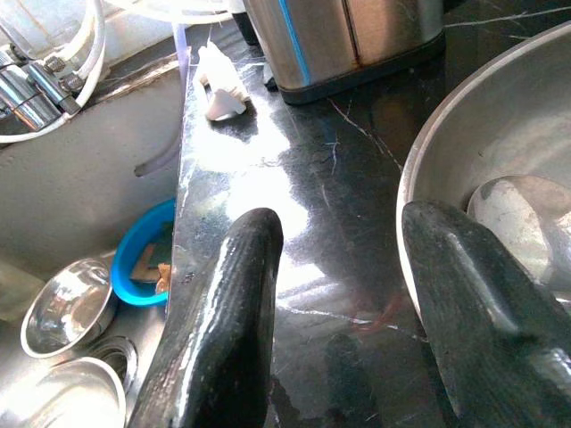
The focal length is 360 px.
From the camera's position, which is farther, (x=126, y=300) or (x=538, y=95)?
(x=126, y=300)

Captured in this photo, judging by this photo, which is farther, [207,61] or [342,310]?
[207,61]

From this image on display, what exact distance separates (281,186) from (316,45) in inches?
3.54

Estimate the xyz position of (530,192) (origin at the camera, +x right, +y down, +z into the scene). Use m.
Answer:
(0.092, -0.008, 0.133)

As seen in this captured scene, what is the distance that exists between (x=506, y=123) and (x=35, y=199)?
0.528 m

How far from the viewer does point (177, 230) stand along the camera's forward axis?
0.675 feet

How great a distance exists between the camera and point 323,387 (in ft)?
0.402

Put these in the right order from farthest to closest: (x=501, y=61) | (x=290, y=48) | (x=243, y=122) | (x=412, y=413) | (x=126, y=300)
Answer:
1. (x=126, y=300)
2. (x=243, y=122)
3. (x=290, y=48)
4. (x=501, y=61)
5. (x=412, y=413)

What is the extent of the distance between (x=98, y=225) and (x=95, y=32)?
333 millimetres

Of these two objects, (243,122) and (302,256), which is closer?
(302,256)

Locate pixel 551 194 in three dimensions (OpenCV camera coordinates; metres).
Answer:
(0.098, -0.007, 0.130)

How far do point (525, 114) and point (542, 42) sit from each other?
27 millimetres

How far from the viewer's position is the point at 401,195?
128mm

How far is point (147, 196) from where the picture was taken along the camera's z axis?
0.494m

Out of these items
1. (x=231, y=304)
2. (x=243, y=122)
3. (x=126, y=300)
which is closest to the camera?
(x=231, y=304)

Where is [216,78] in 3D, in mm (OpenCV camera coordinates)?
(-49, -96, 255)

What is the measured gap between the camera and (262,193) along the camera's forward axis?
0.649 ft

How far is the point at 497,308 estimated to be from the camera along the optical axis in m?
0.057

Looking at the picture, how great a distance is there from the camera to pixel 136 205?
503 millimetres

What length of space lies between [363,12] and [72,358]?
0.470 metres

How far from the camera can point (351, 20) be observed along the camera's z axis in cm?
20.3

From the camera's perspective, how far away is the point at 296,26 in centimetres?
20.4

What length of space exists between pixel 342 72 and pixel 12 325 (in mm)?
529
